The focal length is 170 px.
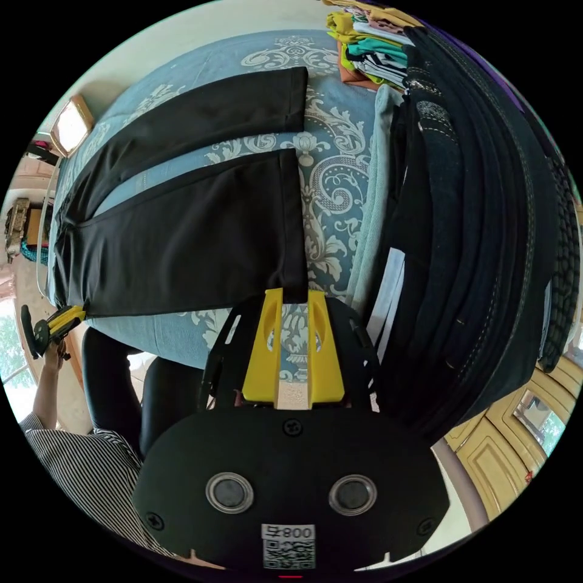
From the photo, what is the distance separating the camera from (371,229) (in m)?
0.15

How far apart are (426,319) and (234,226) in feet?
0.74

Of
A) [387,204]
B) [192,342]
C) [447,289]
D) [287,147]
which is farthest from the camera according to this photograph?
[192,342]

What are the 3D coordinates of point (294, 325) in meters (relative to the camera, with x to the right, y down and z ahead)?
(0.001, 0.038, 0.230)

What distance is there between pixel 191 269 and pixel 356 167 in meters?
0.28

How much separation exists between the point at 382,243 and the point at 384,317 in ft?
0.24

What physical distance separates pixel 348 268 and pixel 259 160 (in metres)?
0.20

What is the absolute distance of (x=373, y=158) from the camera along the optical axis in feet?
0.47

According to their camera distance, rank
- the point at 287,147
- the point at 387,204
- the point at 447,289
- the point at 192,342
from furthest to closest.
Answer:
1. the point at 192,342
2. the point at 287,147
3. the point at 387,204
4. the point at 447,289

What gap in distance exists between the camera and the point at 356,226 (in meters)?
0.21

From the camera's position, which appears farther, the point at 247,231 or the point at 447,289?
the point at 247,231

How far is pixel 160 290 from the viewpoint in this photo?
228 millimetres

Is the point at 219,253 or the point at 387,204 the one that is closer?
the point at 387,204

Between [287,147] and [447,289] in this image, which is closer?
[447,289]

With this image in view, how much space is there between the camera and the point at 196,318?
23.5 centimetres

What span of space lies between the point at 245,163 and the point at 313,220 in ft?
0.43

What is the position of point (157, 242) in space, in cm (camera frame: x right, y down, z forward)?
(-22.6, -9.1, 22.1)

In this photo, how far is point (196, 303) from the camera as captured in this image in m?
0.22

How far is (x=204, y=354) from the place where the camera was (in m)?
0.24

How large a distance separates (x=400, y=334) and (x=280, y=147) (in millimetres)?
275

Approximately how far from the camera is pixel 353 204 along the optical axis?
0.20 metres

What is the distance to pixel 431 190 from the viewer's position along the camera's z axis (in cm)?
6.7

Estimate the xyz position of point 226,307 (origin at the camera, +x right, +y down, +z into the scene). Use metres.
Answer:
(-0.093, 0.014, 0.221)
